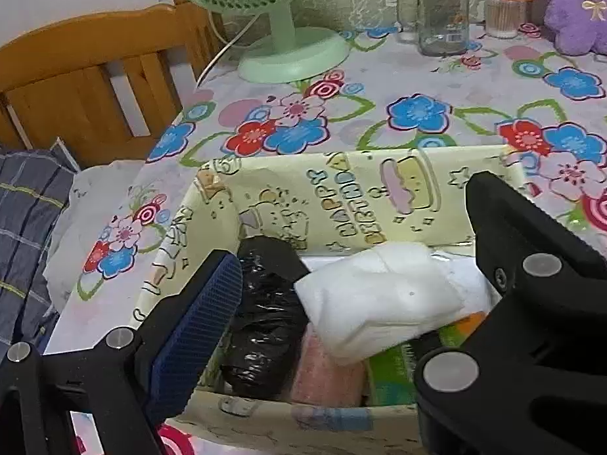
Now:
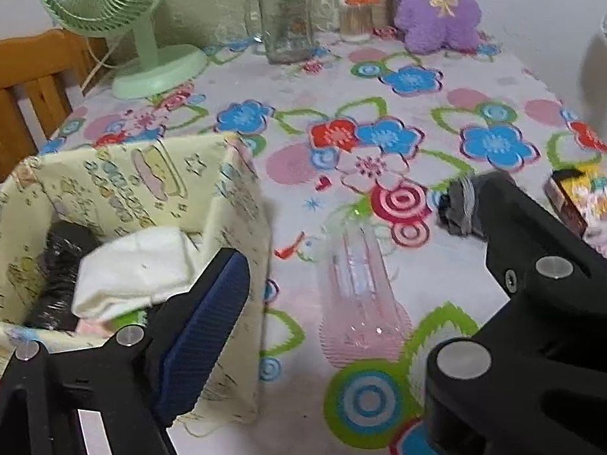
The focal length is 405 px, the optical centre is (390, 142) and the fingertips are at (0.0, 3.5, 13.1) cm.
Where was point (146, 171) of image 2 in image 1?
[395, 182]
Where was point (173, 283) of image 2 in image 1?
[446, 311]
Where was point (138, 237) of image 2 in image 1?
[383, 256]
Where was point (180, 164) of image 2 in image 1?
[443, 177]
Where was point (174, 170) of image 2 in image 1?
[433, 182]
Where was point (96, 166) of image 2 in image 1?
[326, 176]
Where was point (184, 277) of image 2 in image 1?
[456, 304]
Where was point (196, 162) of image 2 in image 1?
[462, 175]
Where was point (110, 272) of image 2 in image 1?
[369, 300]
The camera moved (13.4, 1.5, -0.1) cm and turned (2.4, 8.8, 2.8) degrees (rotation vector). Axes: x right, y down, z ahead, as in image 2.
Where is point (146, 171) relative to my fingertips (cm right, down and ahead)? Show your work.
Same point in image 1: (395, 182)
Lens distortion: too large to triangulate
Depth ≈ 24.0 cm
Right of the camera ≈ -16.6 cm
Down from the camera ≈ 1.9 cm
From the fingertips = (right, down, depth) - fingertips = (-16.6, 1.9, 24.0) - (0.0, 3.5, 13.1) = (-16.6, -1.6, 10.9) cm
Between the fingers? no
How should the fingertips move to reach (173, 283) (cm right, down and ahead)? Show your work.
Same point in image 1: (446, 311)
Lens distortion: too large to triangulate
Depth ≈ 20.6 cm
Right of the camera ≈ -12.9 cm
Down from the camera ≈ 8.4 cm
From the fingertips = (right, down, depth) - fingertips = (-12.9, 8.4, 20.6) - (0.0, 3.5, 13.1) = (-12.9, 4.9, 7.5) cm
Between the fingers? no
